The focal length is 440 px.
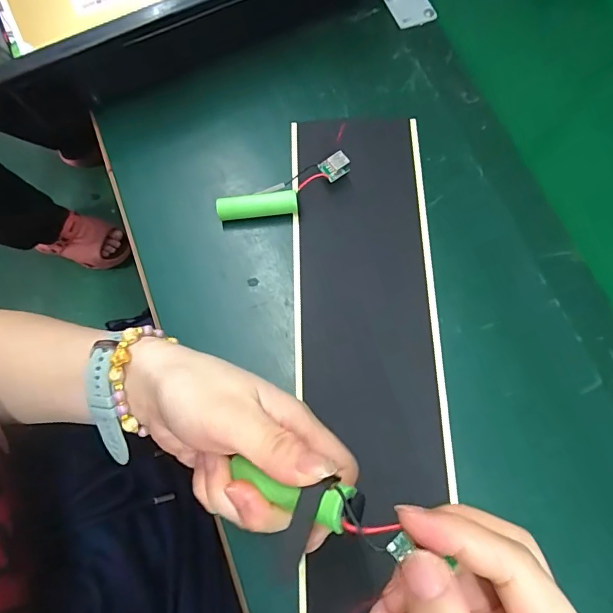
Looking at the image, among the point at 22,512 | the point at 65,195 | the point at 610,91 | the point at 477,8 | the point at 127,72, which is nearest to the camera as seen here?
the point at 22,512

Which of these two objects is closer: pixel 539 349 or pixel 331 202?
pixel 539 349

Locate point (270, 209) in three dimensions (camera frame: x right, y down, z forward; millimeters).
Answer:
(-29, -79, 357)

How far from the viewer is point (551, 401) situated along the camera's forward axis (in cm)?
32.6

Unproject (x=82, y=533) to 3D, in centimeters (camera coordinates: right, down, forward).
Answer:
(-17.1, 17.3, 33.6)

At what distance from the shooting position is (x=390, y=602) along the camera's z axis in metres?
0.155

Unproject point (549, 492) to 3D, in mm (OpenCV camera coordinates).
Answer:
(170, 130, 309)

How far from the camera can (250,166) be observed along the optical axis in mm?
379

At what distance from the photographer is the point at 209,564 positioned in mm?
412

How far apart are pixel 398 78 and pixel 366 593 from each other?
0.418 meters

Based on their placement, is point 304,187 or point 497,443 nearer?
point 497,443

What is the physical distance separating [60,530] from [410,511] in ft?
0.973

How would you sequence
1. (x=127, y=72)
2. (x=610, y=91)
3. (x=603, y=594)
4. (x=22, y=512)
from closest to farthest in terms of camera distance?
(x=603, y=594), (x=22, y=512), (x=127, y=72), (x=610, y=91)

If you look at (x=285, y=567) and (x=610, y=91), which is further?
(x=610, y=91)

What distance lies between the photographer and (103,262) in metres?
1.185

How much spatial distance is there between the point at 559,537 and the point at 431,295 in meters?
0.188

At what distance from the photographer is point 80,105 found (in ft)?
1.281

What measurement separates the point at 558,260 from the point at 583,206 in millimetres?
616

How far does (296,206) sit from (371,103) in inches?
5.03

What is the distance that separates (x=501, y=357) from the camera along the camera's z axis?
0.334 meters

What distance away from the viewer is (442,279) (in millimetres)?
353

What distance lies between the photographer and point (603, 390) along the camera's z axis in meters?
0.325

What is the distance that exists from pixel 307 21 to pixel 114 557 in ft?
1.617
